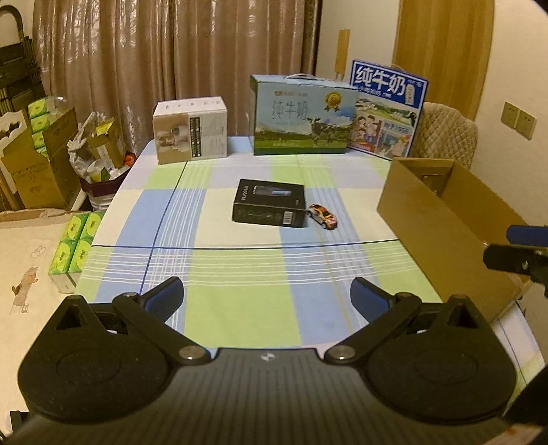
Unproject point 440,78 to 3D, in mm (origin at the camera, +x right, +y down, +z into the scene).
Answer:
(623, -505, 664)

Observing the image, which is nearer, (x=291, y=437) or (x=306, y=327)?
(x=291, y=437)

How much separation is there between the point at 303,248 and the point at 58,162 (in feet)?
3.511

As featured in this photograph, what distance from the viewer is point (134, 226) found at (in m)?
0.434

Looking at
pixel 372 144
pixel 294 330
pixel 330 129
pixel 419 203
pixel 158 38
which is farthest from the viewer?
pixel 158 38

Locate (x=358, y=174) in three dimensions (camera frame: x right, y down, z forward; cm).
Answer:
(23.4, -11.4, 63.2)

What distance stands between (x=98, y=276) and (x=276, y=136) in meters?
0.521

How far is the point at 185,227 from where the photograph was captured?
1.455 ft

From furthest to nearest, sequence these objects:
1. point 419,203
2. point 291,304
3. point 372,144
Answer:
point 372,144
point 419,203
point 291,304

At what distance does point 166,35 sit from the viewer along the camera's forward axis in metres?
1.064

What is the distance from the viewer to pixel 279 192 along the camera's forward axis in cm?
46.4

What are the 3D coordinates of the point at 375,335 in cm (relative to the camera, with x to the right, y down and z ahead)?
(3.2, 3.5, 6.6)

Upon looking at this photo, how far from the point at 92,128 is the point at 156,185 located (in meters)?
0.728

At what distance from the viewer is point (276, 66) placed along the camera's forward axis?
1.323 m

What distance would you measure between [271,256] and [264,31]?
1355 mm

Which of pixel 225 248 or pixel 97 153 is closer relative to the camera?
pixel 225 248

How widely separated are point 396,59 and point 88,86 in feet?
5.432

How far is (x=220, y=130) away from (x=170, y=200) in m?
0.220

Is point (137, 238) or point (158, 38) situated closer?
point (137, 238)

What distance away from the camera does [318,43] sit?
1.205m

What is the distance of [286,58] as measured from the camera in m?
1.273

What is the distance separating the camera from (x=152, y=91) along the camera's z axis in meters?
1.310

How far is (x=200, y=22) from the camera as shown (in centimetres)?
110.2
